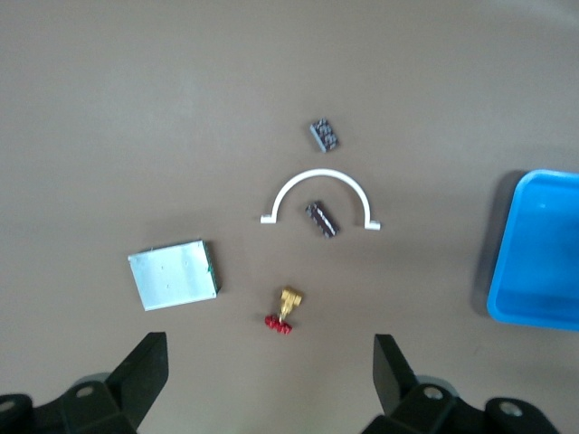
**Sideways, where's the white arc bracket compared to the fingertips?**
14.0 centimetres right

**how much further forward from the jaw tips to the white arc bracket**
41.7 centimetres

